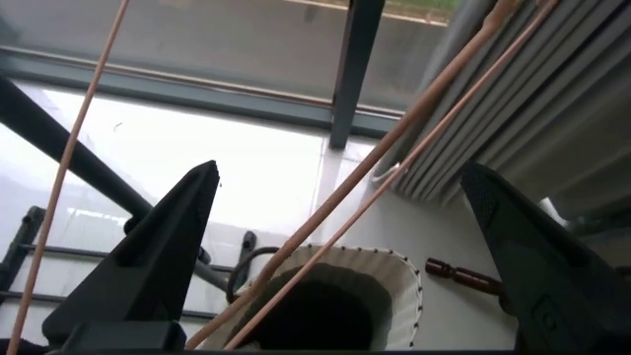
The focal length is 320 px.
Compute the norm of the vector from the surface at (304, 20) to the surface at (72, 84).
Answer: Around 0.995 meters, point to point.
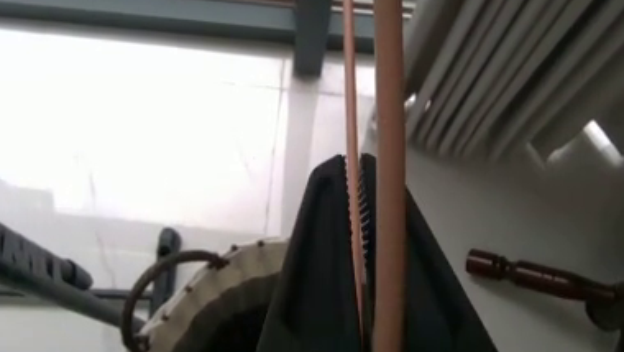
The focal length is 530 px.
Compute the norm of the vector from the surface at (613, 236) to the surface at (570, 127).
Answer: Around 0.282 meters, point to point.
